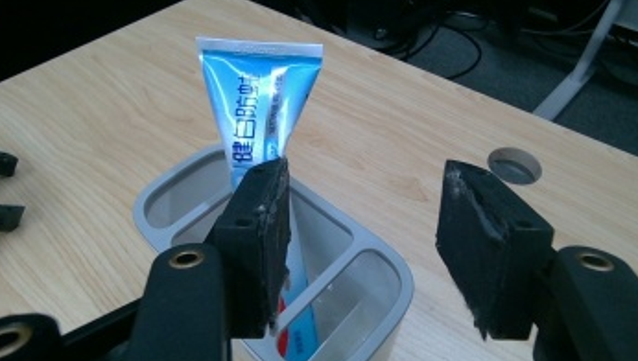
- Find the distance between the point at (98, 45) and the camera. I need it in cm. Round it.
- The depth is 55 centimeters.
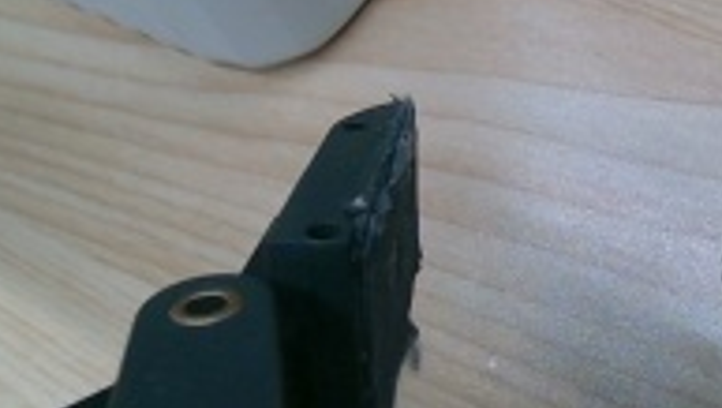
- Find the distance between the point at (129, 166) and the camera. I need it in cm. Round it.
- The depth is 17 centimeters.
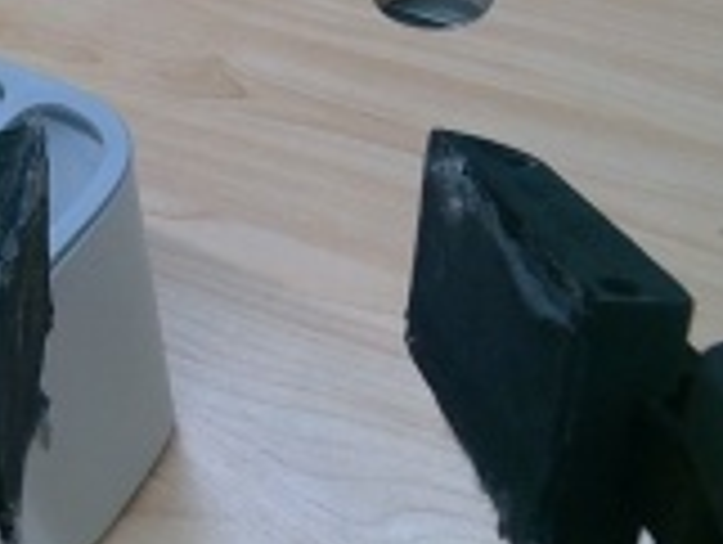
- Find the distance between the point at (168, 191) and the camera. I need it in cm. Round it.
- The depth is 35 centimeters.
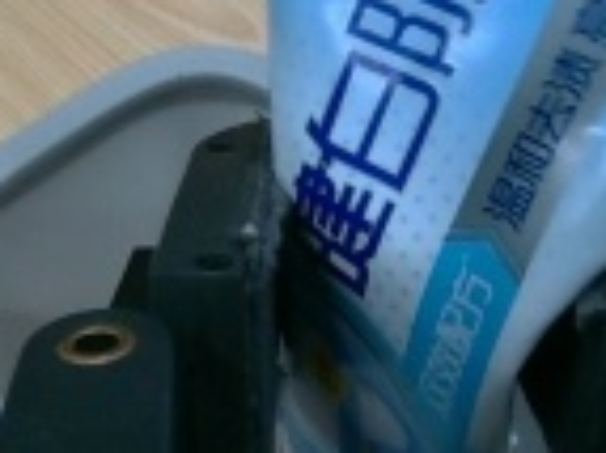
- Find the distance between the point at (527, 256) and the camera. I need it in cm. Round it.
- The depth is 8 centimeters.
